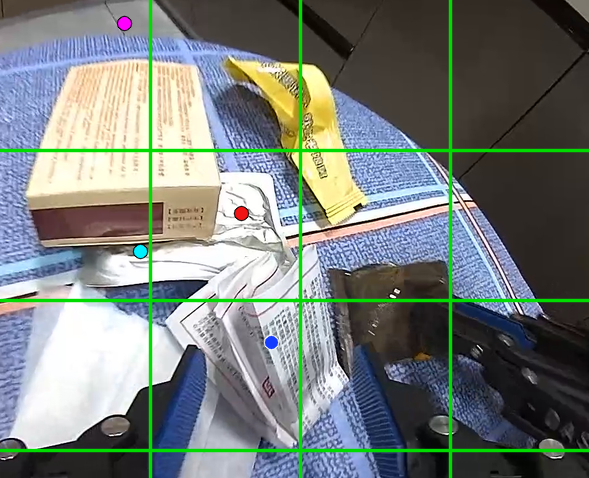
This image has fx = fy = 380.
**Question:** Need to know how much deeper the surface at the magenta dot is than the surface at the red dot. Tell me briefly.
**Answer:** 95.9 centimetres more distance.

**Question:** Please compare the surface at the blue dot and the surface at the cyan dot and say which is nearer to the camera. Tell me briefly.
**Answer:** The surface at the blue dot, I think.

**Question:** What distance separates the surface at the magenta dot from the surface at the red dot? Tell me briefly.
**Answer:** About 138.1 centimetres, straight-line.

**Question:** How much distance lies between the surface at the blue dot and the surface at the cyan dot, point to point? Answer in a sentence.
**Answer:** I'd say 7.1 centimetres.

